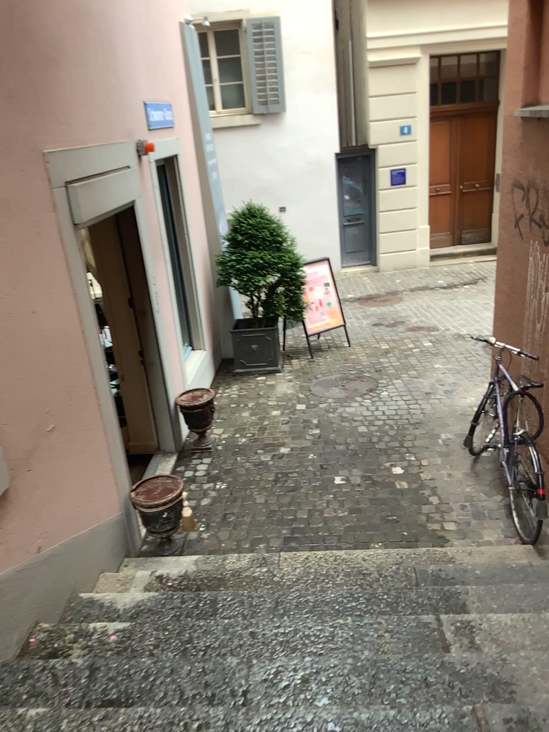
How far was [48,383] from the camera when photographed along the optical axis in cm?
294

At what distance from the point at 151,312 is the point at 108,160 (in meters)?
1.33

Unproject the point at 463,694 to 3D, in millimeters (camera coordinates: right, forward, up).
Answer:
(600, 1915, -1064)

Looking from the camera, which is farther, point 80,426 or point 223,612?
point 80,426

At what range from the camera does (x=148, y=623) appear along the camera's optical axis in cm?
264

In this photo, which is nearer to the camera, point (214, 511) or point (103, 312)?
point (214, 511)

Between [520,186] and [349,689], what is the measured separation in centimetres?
363

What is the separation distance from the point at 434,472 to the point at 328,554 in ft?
4.88

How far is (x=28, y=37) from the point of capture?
292 cm

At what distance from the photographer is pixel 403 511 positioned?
13.7ft

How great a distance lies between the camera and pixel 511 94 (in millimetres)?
4258

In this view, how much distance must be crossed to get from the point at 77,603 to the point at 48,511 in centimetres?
51

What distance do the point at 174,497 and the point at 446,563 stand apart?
1.79m

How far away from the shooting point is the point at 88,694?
200 cm

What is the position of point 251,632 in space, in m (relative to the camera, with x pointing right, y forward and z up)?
(-0.09, 2.49, -1.12)

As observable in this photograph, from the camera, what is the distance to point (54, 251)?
121 inches

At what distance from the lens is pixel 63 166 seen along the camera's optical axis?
10.6 ft

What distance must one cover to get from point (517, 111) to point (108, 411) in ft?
11.3

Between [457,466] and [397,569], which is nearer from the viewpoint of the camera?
[397,569]

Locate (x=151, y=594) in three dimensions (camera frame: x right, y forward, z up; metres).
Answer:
(-0.61, 3.02, -1.18)

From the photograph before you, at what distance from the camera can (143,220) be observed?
15.3 feet

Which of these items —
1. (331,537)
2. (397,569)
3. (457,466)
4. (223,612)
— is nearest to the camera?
(223,612)

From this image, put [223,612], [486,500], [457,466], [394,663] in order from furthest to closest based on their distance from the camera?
[457,466], [486,500], [223,612], [394,663]
